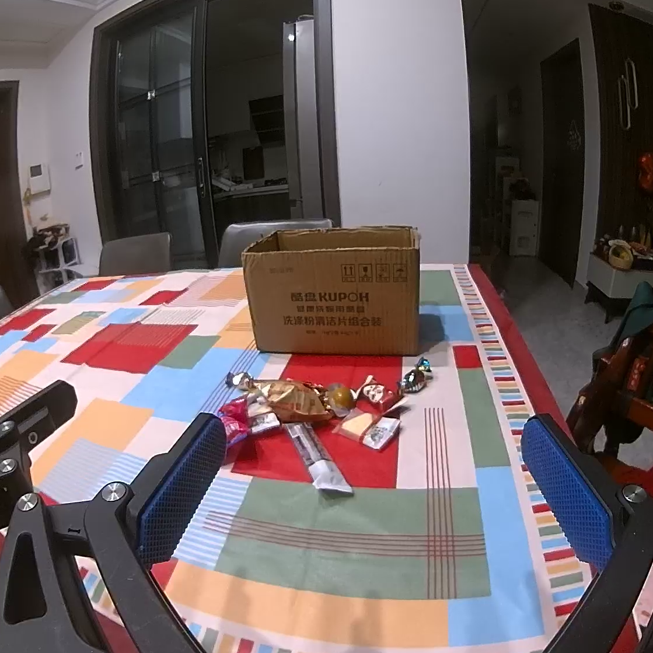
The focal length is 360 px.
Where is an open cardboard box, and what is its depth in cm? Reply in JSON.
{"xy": [334, 303], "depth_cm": 46.6}
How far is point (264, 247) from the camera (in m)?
0.532
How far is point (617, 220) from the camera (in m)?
2.134
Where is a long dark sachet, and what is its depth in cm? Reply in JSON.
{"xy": [320, 458], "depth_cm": 30.0}
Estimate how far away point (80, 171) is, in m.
1.590
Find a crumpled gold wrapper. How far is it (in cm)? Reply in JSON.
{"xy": [293, 400], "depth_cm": 35.5}
